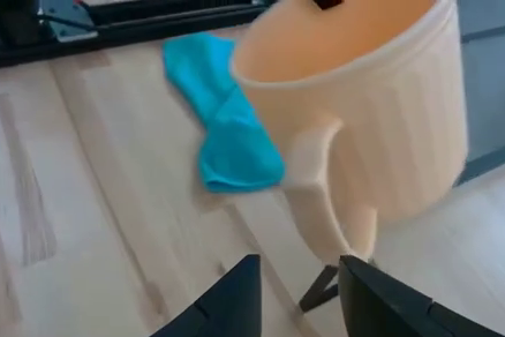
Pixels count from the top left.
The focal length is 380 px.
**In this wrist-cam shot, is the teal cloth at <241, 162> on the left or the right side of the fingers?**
left

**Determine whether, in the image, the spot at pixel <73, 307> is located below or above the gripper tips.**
below

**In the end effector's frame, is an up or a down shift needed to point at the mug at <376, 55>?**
up

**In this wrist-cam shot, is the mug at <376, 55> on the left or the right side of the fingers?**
right

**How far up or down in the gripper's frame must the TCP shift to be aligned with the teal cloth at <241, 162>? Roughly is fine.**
down by 5 cm

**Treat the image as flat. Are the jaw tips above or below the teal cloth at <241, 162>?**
below

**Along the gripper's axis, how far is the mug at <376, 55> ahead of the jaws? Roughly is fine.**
2 cm

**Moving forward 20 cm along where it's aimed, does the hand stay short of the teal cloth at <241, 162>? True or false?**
true

